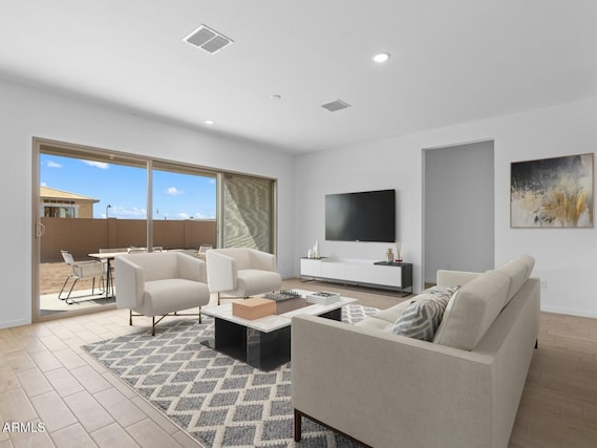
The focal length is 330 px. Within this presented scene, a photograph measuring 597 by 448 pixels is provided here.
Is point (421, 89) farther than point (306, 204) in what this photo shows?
No

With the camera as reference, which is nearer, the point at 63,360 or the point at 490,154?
the point at 63,360

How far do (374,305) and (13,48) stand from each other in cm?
457

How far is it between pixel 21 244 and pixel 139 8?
2.85m

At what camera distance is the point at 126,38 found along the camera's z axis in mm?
2679

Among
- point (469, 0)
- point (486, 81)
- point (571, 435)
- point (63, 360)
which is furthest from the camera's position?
point (486, 81)

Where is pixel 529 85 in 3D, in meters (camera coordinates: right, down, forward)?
(2.45, -1.47, 3.45)

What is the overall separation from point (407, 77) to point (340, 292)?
10.8 ft

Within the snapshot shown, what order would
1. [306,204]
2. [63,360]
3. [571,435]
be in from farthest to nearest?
[306,204] > [63,360] > [571,435]

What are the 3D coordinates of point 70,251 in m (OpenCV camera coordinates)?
(-2.79, 0.33, 4.09)

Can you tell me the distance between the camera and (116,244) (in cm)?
443

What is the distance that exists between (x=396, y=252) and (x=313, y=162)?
248cm

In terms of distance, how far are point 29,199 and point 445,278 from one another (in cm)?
450

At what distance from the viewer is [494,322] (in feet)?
4.89

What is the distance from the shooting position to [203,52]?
2892mm

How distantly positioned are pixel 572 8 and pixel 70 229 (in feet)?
17.2

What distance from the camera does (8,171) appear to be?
354cm

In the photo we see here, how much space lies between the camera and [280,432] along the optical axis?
5.54 ft

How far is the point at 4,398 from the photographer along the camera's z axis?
2076 millimetres

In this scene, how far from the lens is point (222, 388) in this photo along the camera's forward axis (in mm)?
2164

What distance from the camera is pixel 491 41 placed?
2.63 metres

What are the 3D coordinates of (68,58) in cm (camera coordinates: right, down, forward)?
(-208, -150, 301)
